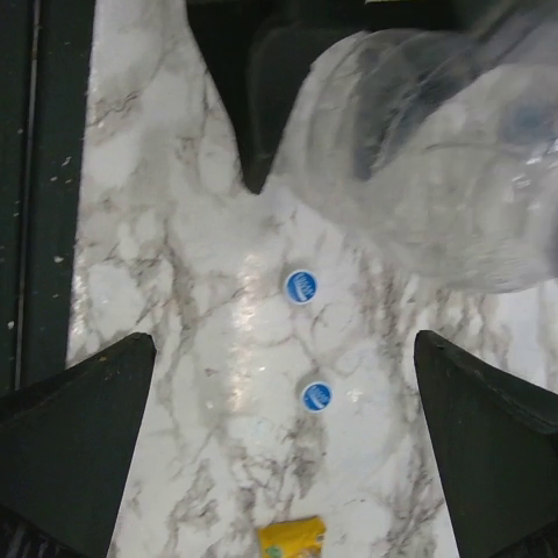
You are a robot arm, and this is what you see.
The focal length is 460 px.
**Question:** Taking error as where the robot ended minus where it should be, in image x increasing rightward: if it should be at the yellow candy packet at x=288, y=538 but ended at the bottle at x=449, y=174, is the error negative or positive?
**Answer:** Positive

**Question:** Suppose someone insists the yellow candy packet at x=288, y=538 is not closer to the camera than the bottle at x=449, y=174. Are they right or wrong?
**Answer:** Right

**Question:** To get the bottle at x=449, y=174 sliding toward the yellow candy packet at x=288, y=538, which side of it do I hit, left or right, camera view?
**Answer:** Right

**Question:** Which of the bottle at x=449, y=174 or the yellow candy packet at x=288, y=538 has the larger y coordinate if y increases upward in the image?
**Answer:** The bottle

